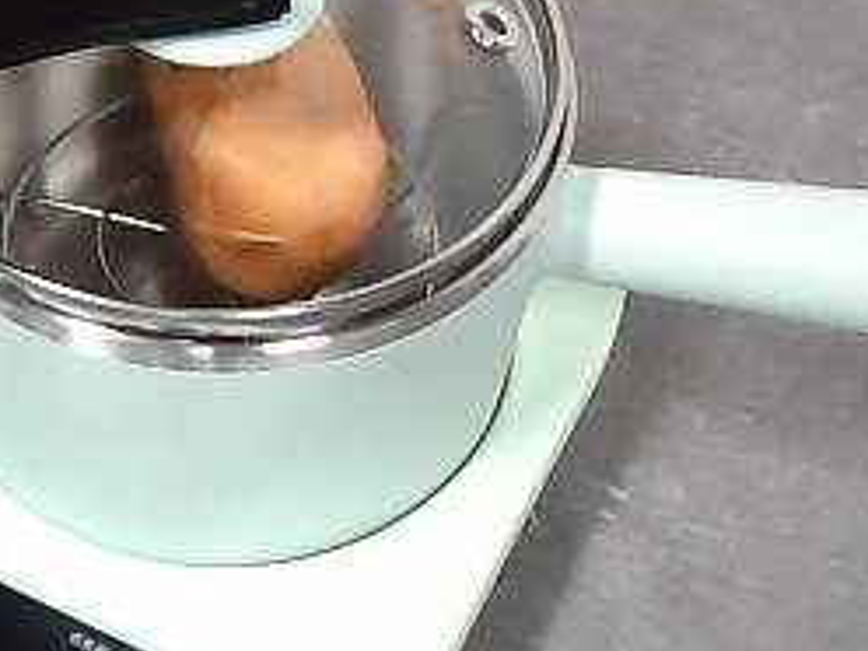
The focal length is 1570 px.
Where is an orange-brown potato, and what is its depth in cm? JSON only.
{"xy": [278, 162], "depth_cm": 34.6}
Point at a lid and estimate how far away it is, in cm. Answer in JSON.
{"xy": [40, 162], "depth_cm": 39.5}
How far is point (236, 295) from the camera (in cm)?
37.7
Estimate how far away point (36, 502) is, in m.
0.381
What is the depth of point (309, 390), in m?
0.322
